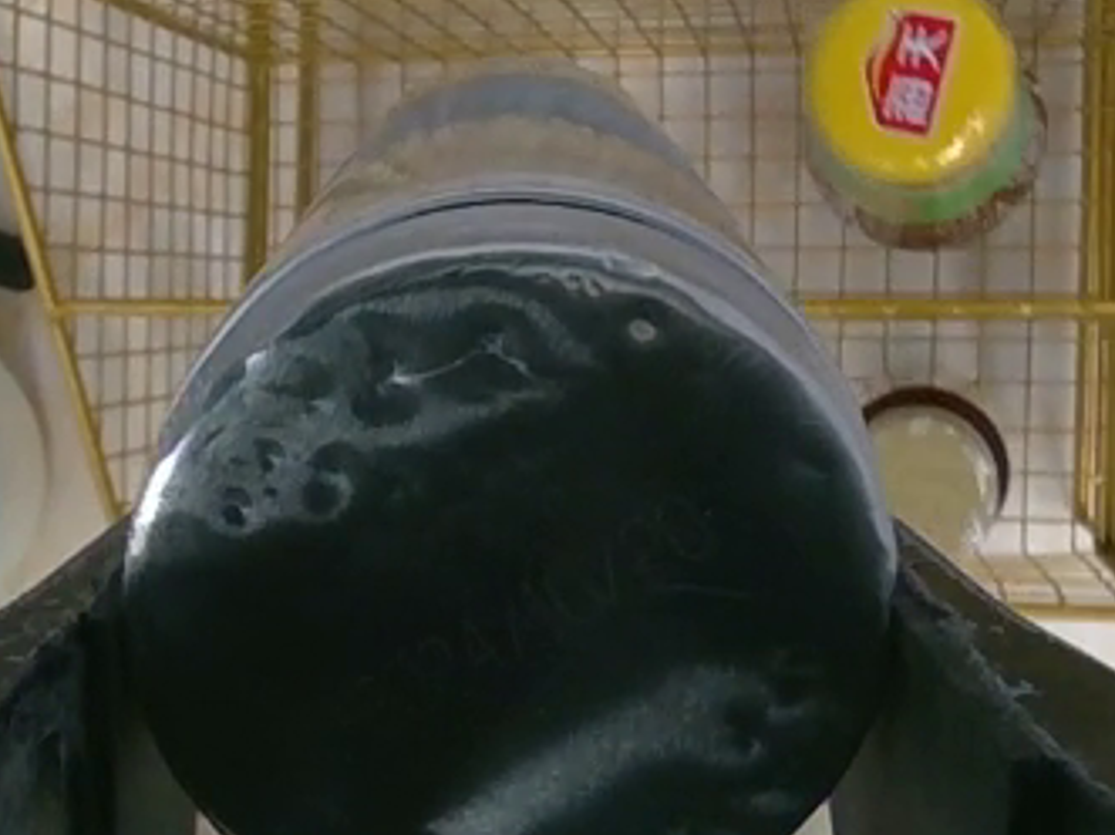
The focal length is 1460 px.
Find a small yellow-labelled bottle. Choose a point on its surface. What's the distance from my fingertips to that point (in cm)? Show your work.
Where the fingertips would meet: at (524, 511), depth ≈ 14.9 cm
Small yellow-labelled bottle: at (924, 122), depth ≈ 22.8 cm
Forward = object depth − fingertip depth = 22.8 − 14.9 = 7.9 cm
Right of the fingertips ≈ 6.0 cm
Down from the fingertips ≈ -5.0 cm
Total distance = √(forward² + right² + down²) = √(7.9² + 6.0² + (-5.0)²) = 11.1 cm
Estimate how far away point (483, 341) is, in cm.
9.9
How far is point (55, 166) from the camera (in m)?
0.506
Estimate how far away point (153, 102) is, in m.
0.497
